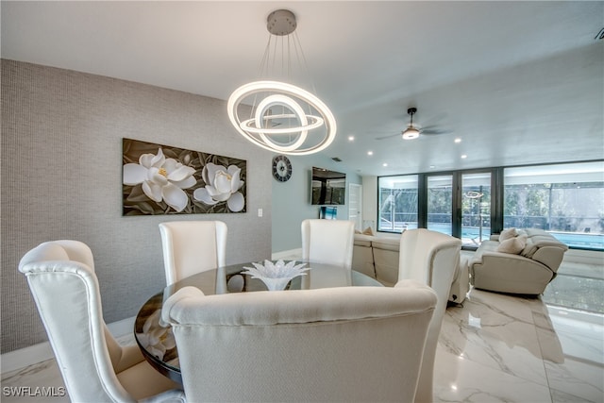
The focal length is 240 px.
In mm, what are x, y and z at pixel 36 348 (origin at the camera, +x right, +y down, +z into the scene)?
(-2038, 1129, 1823)

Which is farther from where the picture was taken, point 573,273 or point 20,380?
point 573,273

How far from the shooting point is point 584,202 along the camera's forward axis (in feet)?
18.2

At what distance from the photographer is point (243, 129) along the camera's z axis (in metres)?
1.64

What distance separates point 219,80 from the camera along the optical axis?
2365 mm

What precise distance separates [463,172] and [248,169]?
6.55 meters

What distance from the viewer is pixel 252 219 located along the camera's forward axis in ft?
10.5

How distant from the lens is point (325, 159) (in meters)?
6.35

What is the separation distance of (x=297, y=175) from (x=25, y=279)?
4.57 meters

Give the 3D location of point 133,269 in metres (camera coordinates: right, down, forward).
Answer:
(-1.60, 0.65, 2.26)

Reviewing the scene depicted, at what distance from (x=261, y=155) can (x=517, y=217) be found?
687 centimetres

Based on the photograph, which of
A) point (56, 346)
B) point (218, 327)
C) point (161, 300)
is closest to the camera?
point (218, 327)

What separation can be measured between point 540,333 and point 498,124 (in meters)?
2.79

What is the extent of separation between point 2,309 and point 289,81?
115 inches

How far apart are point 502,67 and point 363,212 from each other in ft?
22.2

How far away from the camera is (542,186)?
5953mm

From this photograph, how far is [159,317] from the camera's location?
1.11 metres

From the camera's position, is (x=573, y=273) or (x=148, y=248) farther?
(x=573, y=273)

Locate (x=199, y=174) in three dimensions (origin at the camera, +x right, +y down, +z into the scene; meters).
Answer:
(-1.17, -0.31, 2.71)

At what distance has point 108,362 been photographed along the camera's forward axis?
77 centimetres

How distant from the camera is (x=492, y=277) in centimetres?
323

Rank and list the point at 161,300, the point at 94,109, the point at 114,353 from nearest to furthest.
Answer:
the point at 114,353
the point at 161,300
the point at 94,109

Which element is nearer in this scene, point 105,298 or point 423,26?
point 423,26
